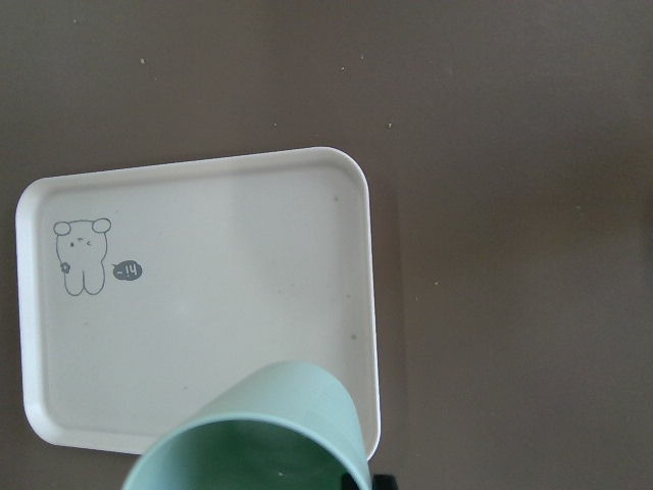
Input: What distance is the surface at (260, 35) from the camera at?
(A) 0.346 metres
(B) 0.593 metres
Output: (A)
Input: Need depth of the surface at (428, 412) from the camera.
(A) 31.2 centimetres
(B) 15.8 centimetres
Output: (A)
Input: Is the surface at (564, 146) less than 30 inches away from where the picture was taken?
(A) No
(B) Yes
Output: (B)
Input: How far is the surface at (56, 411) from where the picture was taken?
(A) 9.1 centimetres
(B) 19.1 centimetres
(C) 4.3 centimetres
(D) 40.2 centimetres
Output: (D)
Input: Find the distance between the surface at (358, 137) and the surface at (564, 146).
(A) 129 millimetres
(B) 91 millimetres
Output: (A)
